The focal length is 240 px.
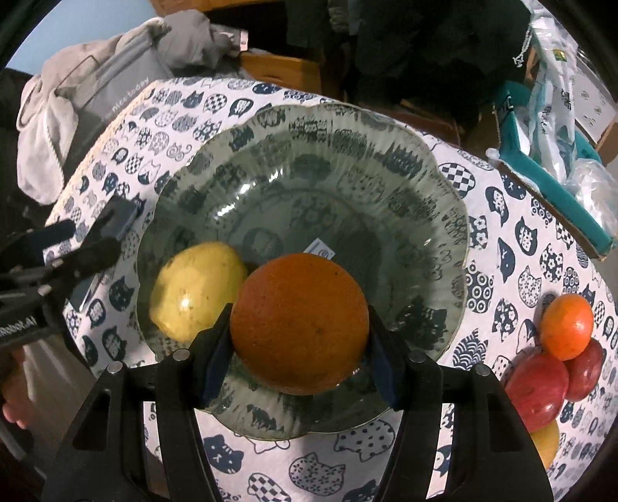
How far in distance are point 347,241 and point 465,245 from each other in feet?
0.316

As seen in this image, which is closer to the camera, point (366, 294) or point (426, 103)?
point (366, 294)

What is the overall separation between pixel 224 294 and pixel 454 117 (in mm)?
682

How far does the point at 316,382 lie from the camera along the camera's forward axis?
0.084 meters

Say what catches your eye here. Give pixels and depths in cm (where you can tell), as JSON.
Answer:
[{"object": "patterned glass bowl", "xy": [433, 181]}, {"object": "yellow fruit", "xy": [193, 289], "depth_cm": 13.7}, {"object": "orange", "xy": [299, 322], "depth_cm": 8.4}]

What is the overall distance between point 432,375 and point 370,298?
10.3cm

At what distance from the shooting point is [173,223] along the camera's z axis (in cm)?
21.3

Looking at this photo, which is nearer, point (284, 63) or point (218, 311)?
point (218, 311)

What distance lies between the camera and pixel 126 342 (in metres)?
0.182

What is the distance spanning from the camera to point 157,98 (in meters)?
0.308

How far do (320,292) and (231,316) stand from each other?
0.125 ft

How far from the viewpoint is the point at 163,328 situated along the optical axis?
0.134m

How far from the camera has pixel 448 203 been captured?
168 millimetres

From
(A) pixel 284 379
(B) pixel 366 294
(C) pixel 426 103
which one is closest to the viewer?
(A) pixel 284 379

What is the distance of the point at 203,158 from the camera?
220 mm

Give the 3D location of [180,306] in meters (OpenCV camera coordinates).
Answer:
(-0.074, 0.035, 0.133)

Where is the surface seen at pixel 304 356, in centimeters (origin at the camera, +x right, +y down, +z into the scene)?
(0.2, 3.9, 8.2)

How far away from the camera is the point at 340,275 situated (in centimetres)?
9.8
